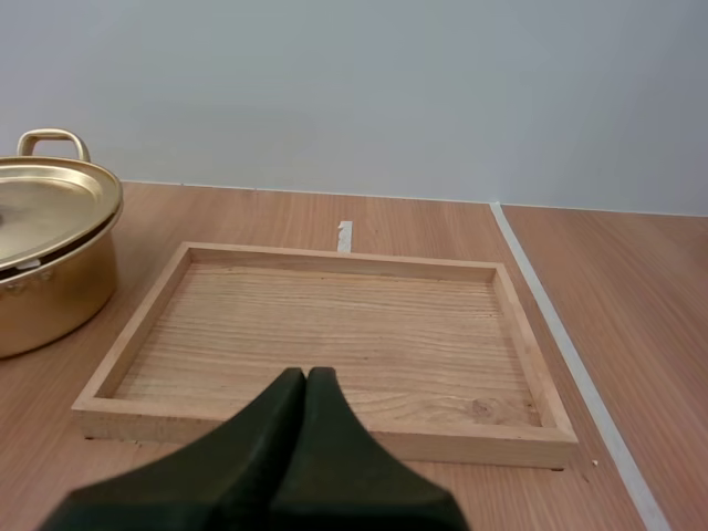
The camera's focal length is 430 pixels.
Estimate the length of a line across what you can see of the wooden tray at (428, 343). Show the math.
True size ~ 25.9 cm
Edges: (118, 338), (546, 367)
Apparent size = sqrt((546 - 118)**2 + (367 - 338)**2) = 429 px
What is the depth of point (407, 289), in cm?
33.6
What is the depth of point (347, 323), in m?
0.301
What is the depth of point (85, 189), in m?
0.311
